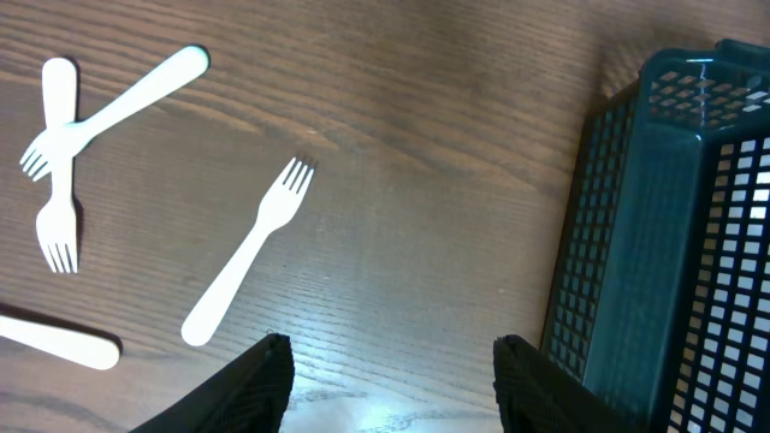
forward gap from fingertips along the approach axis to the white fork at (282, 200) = 203 millimeters
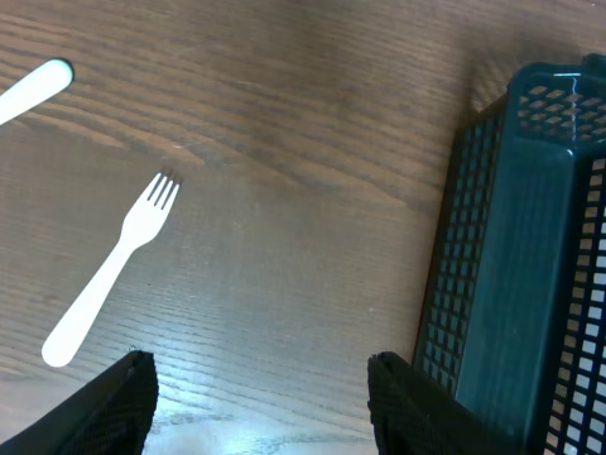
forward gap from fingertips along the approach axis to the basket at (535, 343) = 177 millimeters
